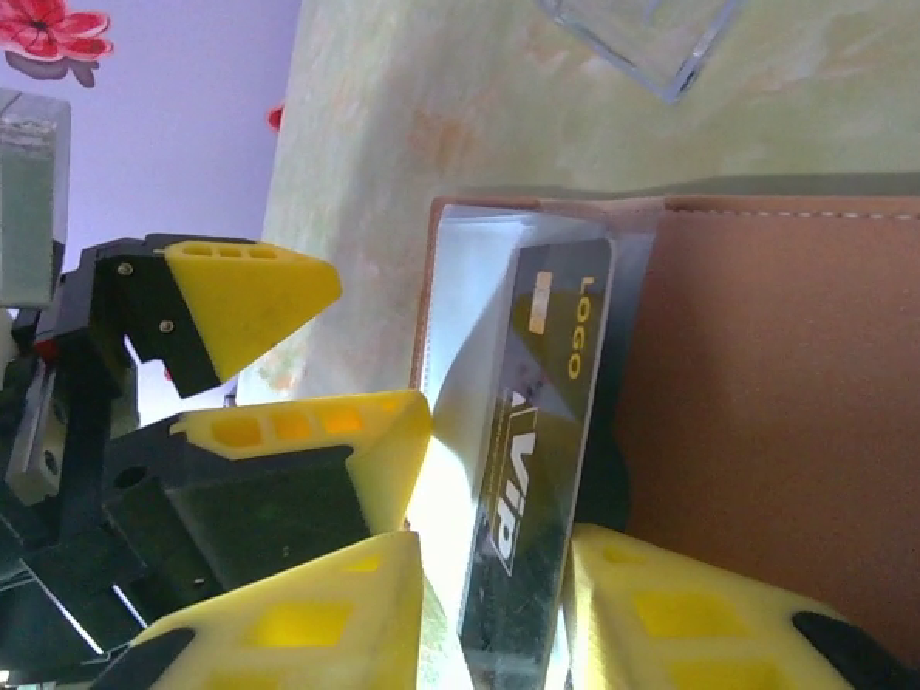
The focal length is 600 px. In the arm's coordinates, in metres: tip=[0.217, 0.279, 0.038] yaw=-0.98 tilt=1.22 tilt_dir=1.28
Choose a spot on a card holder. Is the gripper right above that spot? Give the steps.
Card holder: at (755, 413)
Spot straight below the gripper: (527, 554)
Error right in the image ≈ 0.029 m
Error up in the image ≈ 0.018 m
Image right, in the arm's axes = (cos(yaw), sin(yaw)) = (cos(-0.98), sin(-0.98)) = (0.557, -0.830)
Image up, in the arm's axes = (-sin(yaw), cos(yaw)) = (0.830, 0.557)
Move = error right * image right + error up * image up = 0.029 * (0.557, -0.830) + 0.018 * (0.830, 0.557) = (0.031, -0.014) m
New position = tip + move = (0.217, 0.279) + (0.031, -0.014) = (0.248, 0.265) m
Distance to move = sqrt(0.031^2 + (-0.014)^2) = 0.034 m
Lined up (within 0.02 m)? 0.034 >= 0.02, so no
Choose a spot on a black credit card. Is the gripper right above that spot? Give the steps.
Black credit card: at (538, 413)
Spot straight below the gripper: (527, 554)
Error right in the image ≈ 0.008 m
Error up in the image ≈ 0.020 m
Image right, in the arm's axes = (cos(yaw), sin(yaw)) = (cos(-0.98), sin(-0.98)) = (0.557, -0.830)
Image up, in the arm's axes = (-sin(yaw), cos(yaw)) = (0.830, 0.557)
Move = error right * image right + error up * image up = 0.008 * (0.557, -0.830) + 0.020 * (0.830, 0.557) = (0.021, 0.005) m
New position = tip + move = (0.217, 0.279) + (0.021, 0.005) = (0.238, 0.284) m
Distance to move = sqrt(0.021^2 + 0.005^2) = 0.022 m
Lined up (within 0.02 m)? 0.022 >= 0.02, so no
